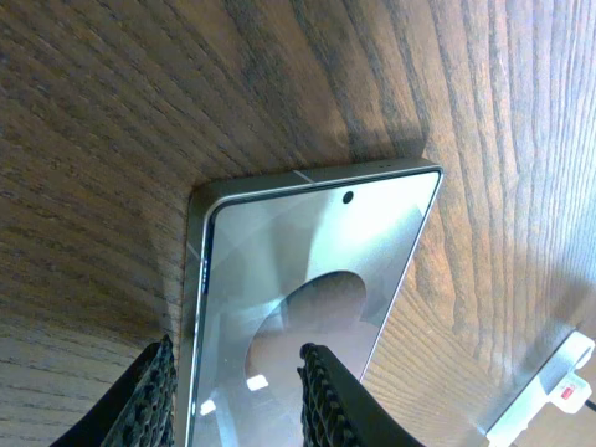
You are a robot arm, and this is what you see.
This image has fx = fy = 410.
Query: Hey, is the hand aimed at the phone at <304, 235> to within about 2 cm?
Result: nope
Query: In the direction the gripper is pointing, how far off is the phone at <304, 235>?
Result: 1.5 cm
